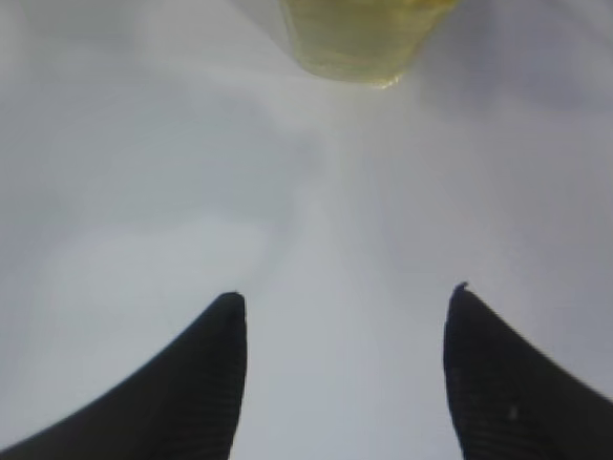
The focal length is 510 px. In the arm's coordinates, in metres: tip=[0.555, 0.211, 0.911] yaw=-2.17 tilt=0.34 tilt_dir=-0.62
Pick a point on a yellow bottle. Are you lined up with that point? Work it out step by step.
Yellow bottle: at (360, 13)
Spot straight below the gripper: (339, 245)
Offset right in the picture ≈ 0.004 m
Offset up in the picture ≈ 0.084 m
Picture right, in the arm's axes = (cos(yaw), sin(yaw)) = (cos(-2.17), sin(-2.17)) = (-0.564, -0.826)
Picture up, in the arm's axes = (-sin(yaw), cos(yaw)) = (0.826, -0.564)
Move = offset right × picture right + offset up × picture up = 0.004 × (-0.564, -0.826) + 0.084 × (0.826, -0.564) = (0.067, -0.051) m
Target = tip + move = (0.555, 0.211) + (0.067, -0.051) = (0.622, 0.160) m
Length of the move = √(0.067² + (-0.051)²) = 0.084 m
Lined up (within 0.02 m)? 0.084 ≥ 0.02, so no
